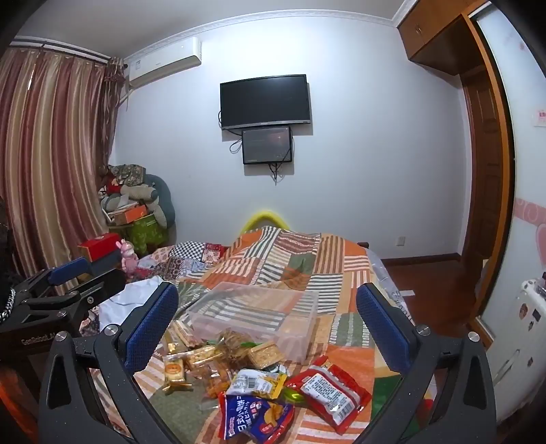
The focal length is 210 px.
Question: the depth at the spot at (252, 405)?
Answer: 19 cm

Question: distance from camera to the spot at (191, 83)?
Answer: 153 cm

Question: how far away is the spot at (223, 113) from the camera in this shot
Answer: 153 cm

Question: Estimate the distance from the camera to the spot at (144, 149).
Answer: 177 cm

